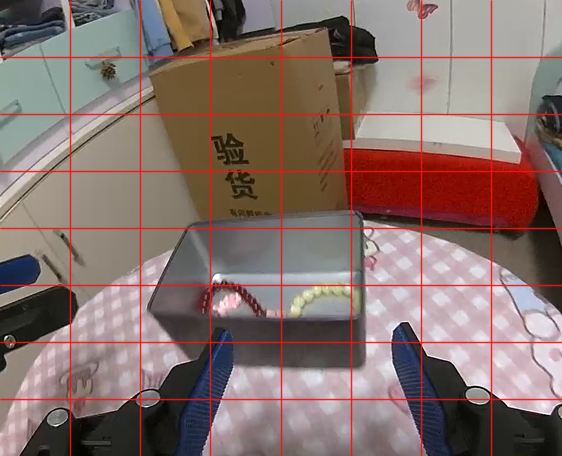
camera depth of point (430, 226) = 1.30 m
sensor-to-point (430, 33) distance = 1.07 m
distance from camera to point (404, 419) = 0.18 m
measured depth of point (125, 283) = 0.34 m
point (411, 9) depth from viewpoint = 1.03 m
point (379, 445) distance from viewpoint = 0.17 m
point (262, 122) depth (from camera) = 0.82 m
